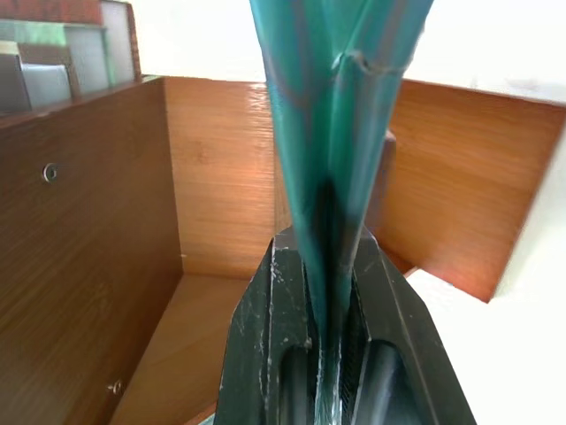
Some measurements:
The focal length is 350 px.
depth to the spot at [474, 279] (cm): 28
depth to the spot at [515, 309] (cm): 26
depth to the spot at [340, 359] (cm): 7
